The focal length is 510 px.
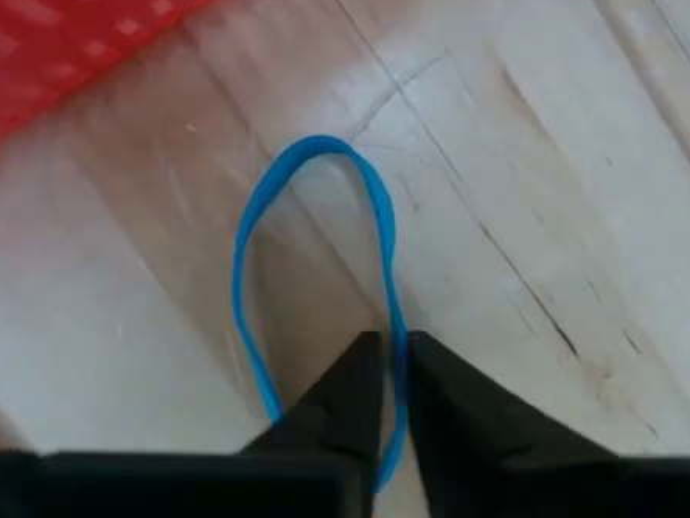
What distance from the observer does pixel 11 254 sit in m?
0.105

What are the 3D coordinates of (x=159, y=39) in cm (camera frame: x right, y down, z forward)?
(-3.8, -4.5, 10.4)

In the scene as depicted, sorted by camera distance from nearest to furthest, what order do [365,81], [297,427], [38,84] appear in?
[297,427], [38,84], [365,81]

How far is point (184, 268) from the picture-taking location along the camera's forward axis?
10.7 centimetres

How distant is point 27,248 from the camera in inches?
4.16

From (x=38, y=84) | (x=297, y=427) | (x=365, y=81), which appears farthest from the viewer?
(x=365, y=81)

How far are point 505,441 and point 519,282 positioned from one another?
0.187ft

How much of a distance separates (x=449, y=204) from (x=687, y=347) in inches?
2.53

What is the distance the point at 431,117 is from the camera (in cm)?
10.9

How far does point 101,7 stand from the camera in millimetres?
73

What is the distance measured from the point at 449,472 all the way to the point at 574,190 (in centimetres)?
6.9

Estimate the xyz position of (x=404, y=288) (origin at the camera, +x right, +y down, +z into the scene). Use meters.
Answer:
(0.013, 0.006, 0.110)

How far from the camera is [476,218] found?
0.361ft

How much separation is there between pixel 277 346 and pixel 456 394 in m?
0.047

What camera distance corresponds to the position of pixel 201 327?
0.355 ft

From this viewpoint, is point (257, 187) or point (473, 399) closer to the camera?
point (473, 399)

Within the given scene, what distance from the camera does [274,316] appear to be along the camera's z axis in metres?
0.109

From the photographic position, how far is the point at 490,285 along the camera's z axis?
4.38 inches

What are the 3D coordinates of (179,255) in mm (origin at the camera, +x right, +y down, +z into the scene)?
(-35, -1, 107)

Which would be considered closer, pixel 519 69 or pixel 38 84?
pixel 38 84

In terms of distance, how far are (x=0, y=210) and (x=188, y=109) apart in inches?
1.75

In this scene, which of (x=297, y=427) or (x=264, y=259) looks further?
(x=264, y=259)

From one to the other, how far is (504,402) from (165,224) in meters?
0.075
